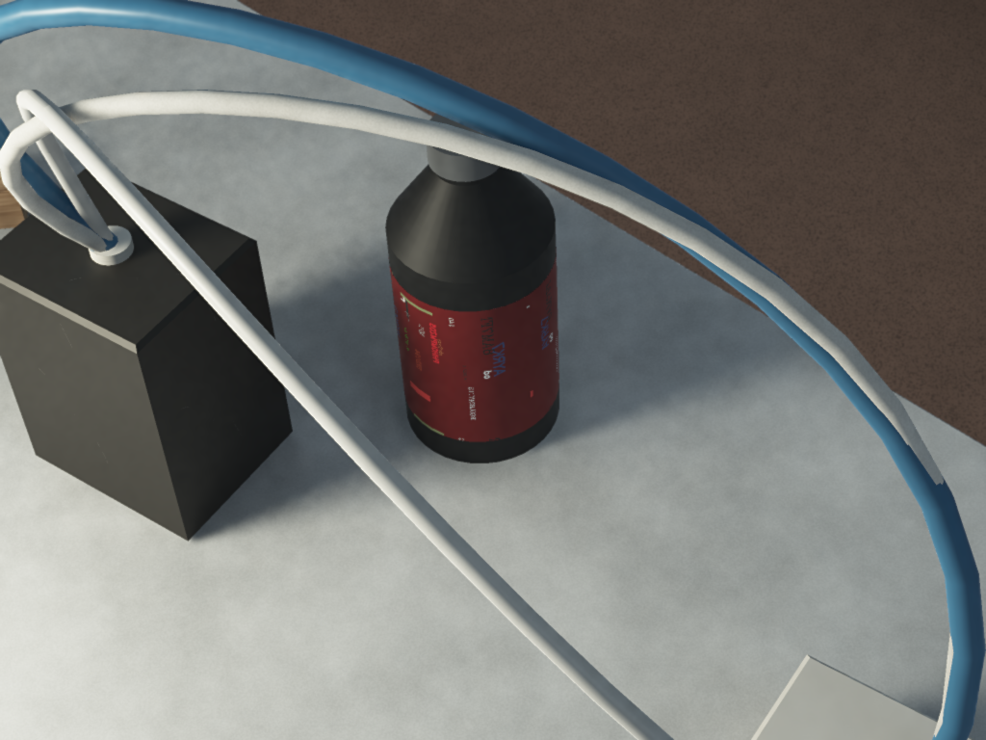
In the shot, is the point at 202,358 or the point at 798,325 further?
the point at 202,358

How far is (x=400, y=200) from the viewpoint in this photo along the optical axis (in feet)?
2.440

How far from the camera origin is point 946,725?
62.1 centimetres

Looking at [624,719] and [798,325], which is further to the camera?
[798,325]

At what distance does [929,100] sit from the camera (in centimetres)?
189.8

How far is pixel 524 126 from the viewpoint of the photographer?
536 millimetres

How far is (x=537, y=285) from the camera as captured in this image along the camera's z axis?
74.2 cm

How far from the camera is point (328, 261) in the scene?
2.937 feet

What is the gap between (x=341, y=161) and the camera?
944 mm

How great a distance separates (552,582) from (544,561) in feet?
0.037

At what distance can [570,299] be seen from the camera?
87.1 cm

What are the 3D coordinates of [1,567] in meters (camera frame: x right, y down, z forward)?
(-0.208, 0.083, 0.780)

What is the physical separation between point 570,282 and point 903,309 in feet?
2.925

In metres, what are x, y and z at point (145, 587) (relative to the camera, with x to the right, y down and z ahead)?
(-0.145, 0.091, 0.769)

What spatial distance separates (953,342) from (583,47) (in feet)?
1.797

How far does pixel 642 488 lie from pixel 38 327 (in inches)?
10.30

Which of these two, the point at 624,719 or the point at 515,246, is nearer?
the point at 624,719

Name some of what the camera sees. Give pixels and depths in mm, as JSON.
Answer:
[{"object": "bottle", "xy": [476, 306], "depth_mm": 733}]
